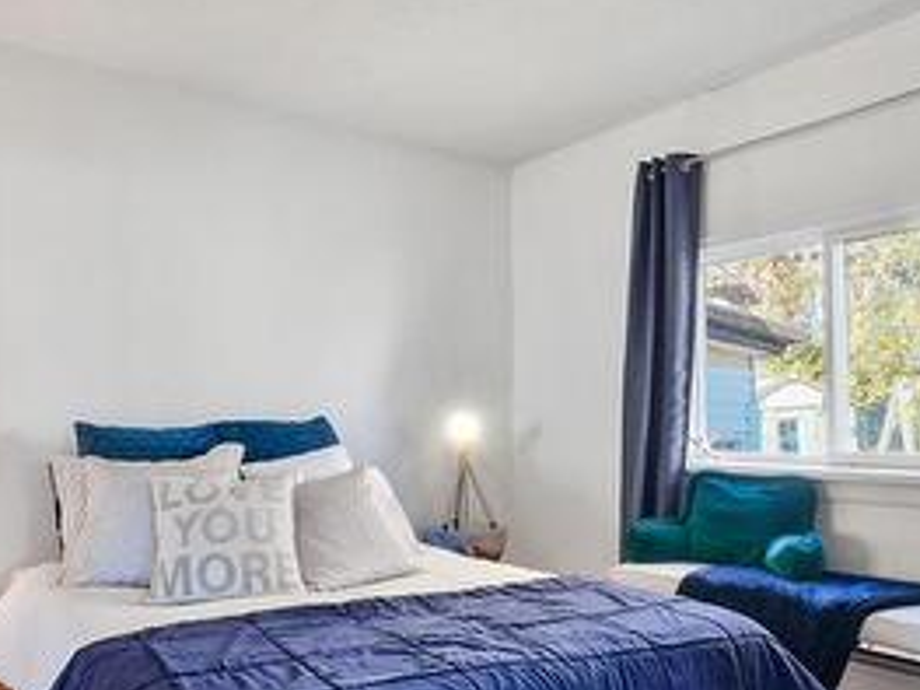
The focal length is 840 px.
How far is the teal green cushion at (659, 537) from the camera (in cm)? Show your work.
Endpoints: (625, 540), (687, 540)
Real size: about 26.0 cm
Size in the image = 687 - 625 = 62 px
Depth = focal length * real size / size in the image = 840 * 26.0 / 62 = 352.3 cm
